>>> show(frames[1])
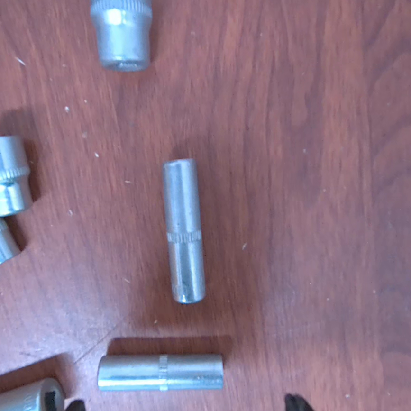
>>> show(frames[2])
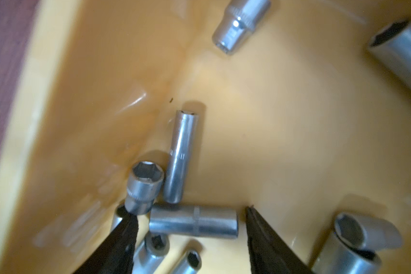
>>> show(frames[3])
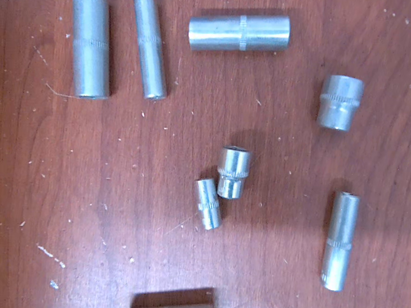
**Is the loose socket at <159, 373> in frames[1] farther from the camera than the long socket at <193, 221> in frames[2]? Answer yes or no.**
Yes

